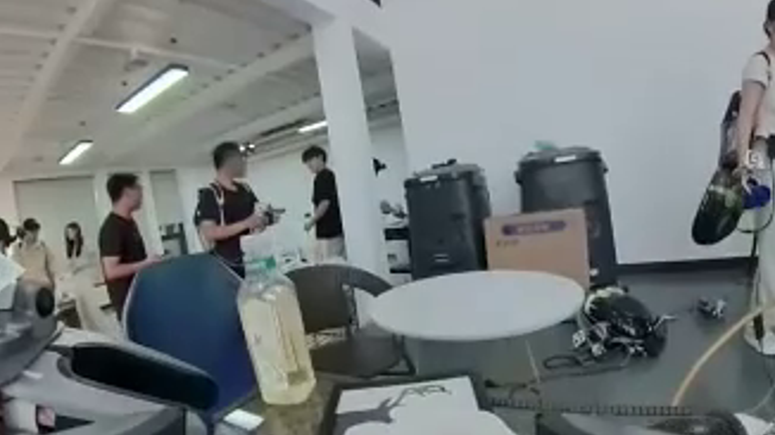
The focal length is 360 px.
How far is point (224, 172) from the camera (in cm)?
235.4
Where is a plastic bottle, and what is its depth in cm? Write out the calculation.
Position in the image: (269, 298)
Opposite edges: (254, 242), (290, 402)
Size in the image = √((290 − 254)² + (402 − 242)²) = 164 px
Physical size ≈ 23.1 cm
Depth = focal length × physical size ÷ size in the image = 360 × 23.1 ÷ 164 = 50.7 cm
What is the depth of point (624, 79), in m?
2.348
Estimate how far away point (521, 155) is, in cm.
288.5
